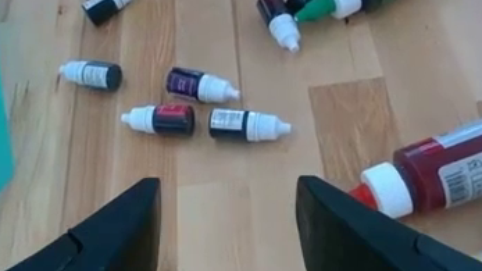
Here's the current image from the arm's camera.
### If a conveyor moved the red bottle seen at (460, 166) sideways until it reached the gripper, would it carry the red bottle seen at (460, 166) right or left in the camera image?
left

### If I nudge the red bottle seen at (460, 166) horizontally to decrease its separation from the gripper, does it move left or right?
left

